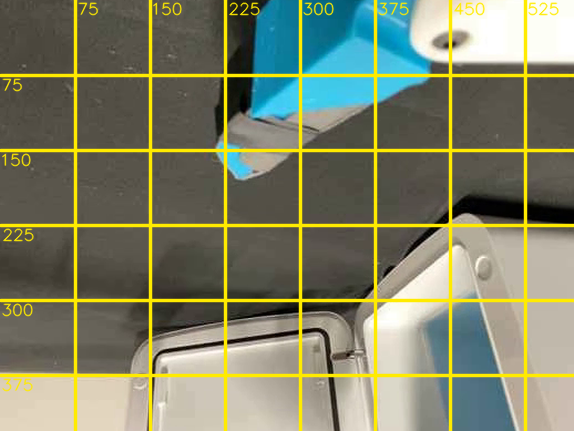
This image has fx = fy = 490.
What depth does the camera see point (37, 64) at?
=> 24.4 centimeters.
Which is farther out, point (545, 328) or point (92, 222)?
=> Point (92, 222).
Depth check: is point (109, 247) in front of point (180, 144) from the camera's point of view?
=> Nope.
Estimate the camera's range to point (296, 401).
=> 52.9 centimeters.
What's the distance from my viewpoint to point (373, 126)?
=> 29.6 centimeters.
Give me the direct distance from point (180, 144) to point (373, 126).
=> 11.7 centimeters.
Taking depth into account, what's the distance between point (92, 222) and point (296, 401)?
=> 29.0 centimeters.
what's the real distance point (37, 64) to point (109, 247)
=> 19.3 centimeters.
